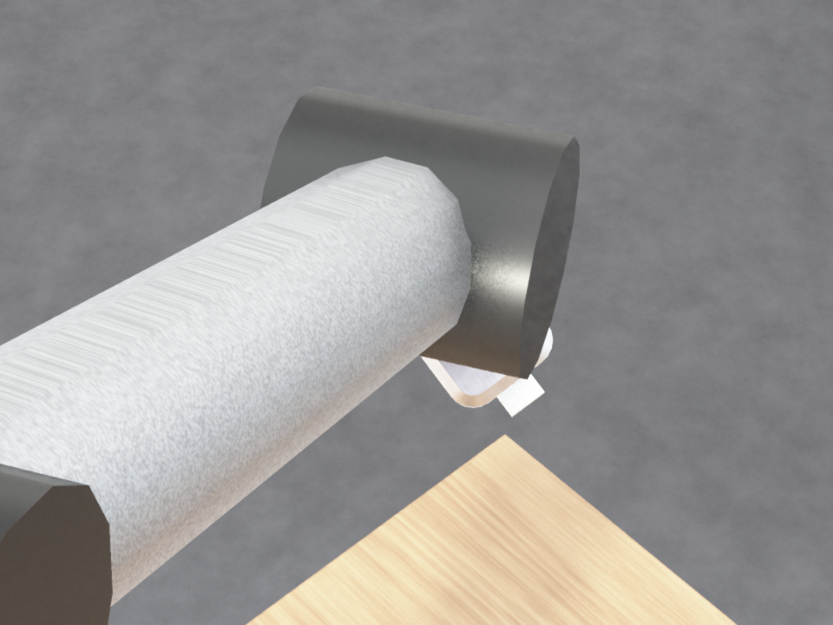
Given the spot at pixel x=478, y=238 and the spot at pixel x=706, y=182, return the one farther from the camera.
spot at pixel x=706, y=182

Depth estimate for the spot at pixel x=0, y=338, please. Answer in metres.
2.45

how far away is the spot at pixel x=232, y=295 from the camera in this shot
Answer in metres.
0.45

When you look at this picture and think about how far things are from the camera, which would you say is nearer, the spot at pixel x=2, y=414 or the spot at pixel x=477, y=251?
spot at pixel x=2, y=414

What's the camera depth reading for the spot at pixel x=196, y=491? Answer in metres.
0.41

